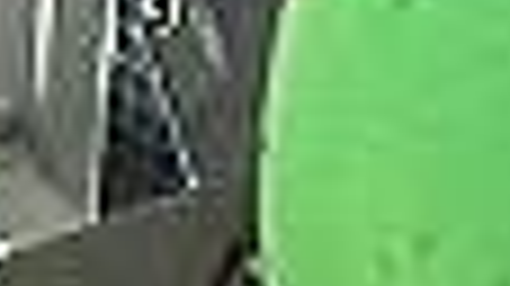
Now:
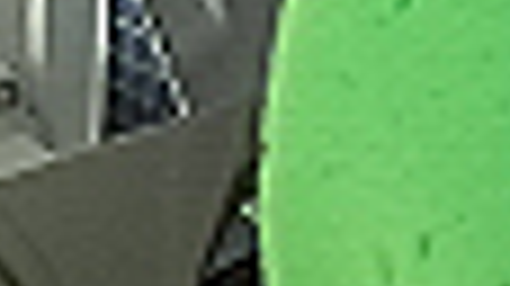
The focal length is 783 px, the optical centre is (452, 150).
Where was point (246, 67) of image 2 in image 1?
[244, 106]
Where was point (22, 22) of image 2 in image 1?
[29, 59]
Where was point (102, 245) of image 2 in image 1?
out of view
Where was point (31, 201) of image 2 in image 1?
[39, 265]
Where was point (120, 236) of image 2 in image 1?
out of view
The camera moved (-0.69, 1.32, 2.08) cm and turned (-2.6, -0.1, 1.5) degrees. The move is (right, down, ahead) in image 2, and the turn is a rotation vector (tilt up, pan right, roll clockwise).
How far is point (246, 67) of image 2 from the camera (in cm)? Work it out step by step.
Match in image 1: (244, 106)
Lens distortion: small
Corrected for the turn = (244, 106) rotated by (2.6, 0.1, -1.5) degrees = (243, 76)
Disparity in y = 76 - 67 = 9 px, too small to triangulate
Depth by eye ≈ 65.7 cm
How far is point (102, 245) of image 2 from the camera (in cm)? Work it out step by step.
Match in image 1: out of view, so can't triangulate
Depth by eye ≈ 22.2 cm
